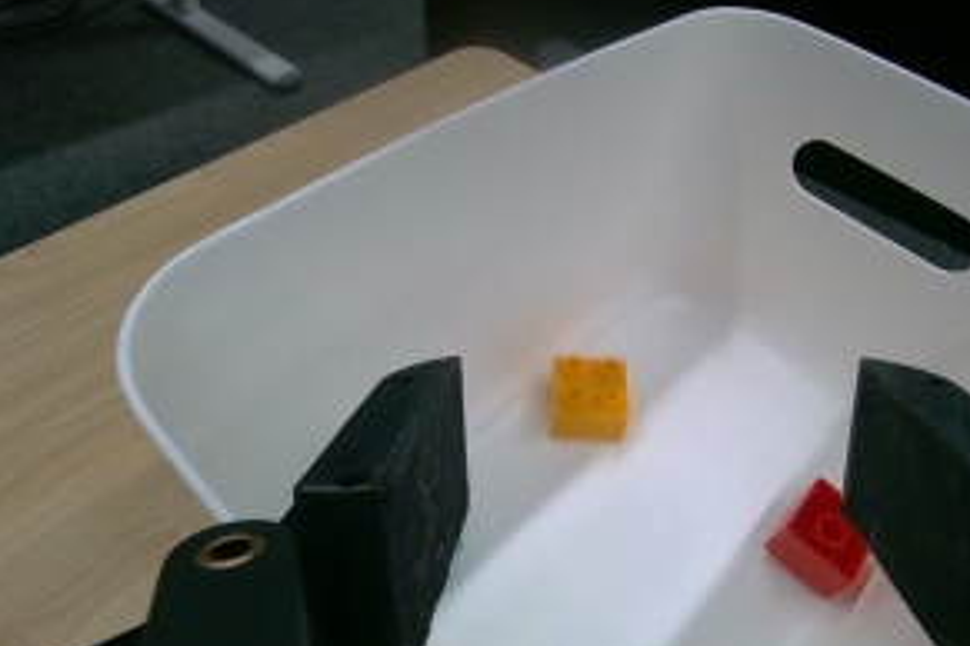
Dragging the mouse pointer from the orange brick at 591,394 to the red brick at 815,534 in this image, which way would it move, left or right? right
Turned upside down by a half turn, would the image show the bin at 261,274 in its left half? no
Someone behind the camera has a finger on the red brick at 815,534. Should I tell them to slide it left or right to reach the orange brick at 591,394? left
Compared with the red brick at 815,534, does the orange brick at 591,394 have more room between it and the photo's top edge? no
